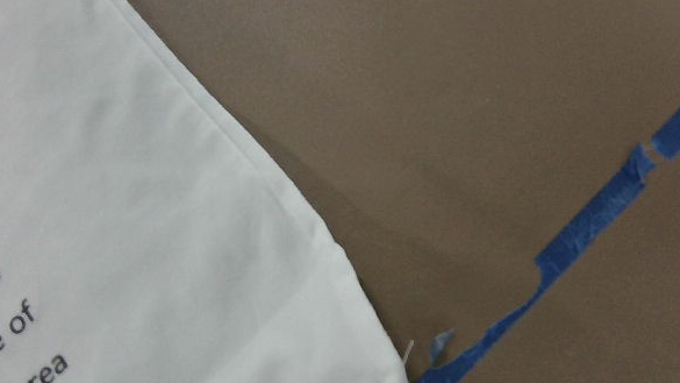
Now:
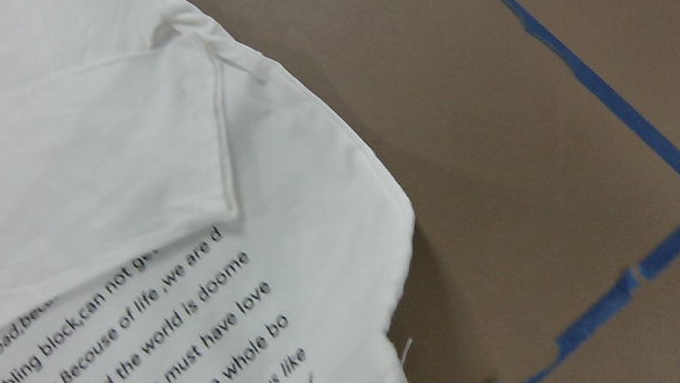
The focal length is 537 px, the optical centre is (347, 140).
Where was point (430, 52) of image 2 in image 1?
out of view
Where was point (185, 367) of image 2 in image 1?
out of view
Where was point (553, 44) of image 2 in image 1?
out of view
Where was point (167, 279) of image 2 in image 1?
out of view
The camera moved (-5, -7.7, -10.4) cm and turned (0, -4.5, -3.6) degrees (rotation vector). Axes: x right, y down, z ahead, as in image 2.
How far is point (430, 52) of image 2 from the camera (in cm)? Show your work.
Match in image 1: out of view, so can't triangulate
Estimated depth ≈ 34.3 cm
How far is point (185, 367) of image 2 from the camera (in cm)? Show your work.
Match in image 1: out of view, so can't triangulate
Estimated depth ≈ 28.7 cm
